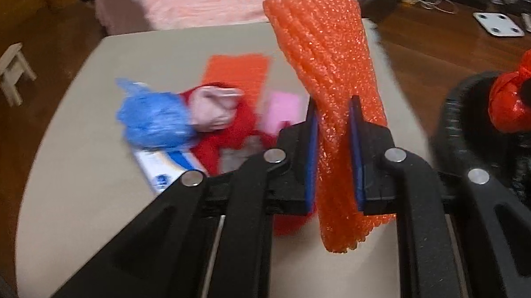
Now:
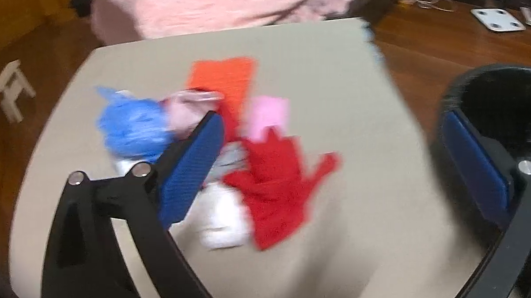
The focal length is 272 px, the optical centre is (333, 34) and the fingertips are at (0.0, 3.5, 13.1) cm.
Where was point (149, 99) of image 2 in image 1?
[170, 93]
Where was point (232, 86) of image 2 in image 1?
[248, 82]
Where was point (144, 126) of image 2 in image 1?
[166, 119]
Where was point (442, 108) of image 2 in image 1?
[443, 110]
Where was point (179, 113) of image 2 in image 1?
[203, 108]
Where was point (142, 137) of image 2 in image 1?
[164, 129]
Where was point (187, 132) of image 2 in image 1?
[211, 126]
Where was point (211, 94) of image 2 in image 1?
[233, 90]
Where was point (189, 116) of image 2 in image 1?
[213, 110]
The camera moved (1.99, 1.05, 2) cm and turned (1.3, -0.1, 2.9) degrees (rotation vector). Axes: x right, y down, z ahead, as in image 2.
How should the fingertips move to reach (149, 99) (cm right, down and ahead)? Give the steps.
Same point in image 1: (170, 93)
Lens distortion: too large to triangulate
Depth by eye: about 23.6 cm
Right of the camera: about -19.7 cm
Down from the camera: about 7.1 cm
From the fingertips = (right, down, depth) - fingertips = (-19.7, 7.1, 23.6) - (0.0, 3.5, 13.1) = (-19.7, 3.6, 10.5) cm
Between the fingers? no
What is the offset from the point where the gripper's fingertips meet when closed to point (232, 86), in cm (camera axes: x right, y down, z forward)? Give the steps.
Same point in image 1: (248, 82)
Lens distortion: too large to triangulate
Depth by eye: about 31.6 cm
Right of the camera: about -12.5 cm
Down from the camera: about 6.5 cm
From the fingertips = (right, down, depth) - fingertips = (-12.5, 6.5, 31.6) - (0.0, 3.5, 13.1) = (-12.5, 3.0, 18.5) cm
Between the fingers? no
